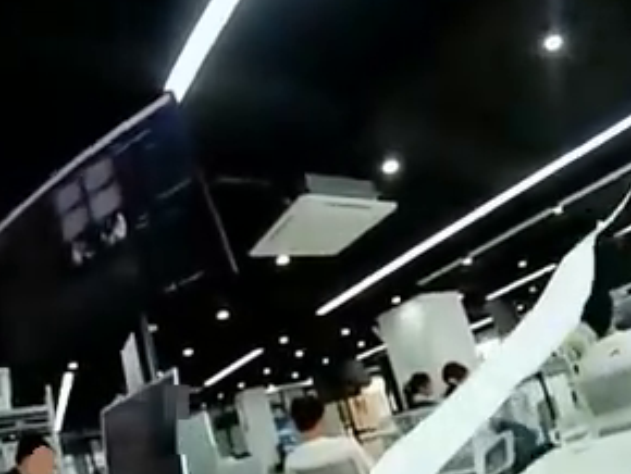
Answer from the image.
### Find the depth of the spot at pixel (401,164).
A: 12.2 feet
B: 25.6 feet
A: 12.2 feet

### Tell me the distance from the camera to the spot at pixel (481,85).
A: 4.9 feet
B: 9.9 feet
B: 9.9 feet

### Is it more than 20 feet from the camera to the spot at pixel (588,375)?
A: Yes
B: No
B: No

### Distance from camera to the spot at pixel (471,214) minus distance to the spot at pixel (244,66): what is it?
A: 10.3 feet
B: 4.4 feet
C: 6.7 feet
C: 6.7 feet

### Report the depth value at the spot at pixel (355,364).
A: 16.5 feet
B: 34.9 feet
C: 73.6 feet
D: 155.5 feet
A: 16.5 feet

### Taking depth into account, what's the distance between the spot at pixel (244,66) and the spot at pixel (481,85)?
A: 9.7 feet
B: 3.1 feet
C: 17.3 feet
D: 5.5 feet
D: 5.5 feet

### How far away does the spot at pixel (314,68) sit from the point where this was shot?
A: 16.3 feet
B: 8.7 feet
B: 8.7 feet

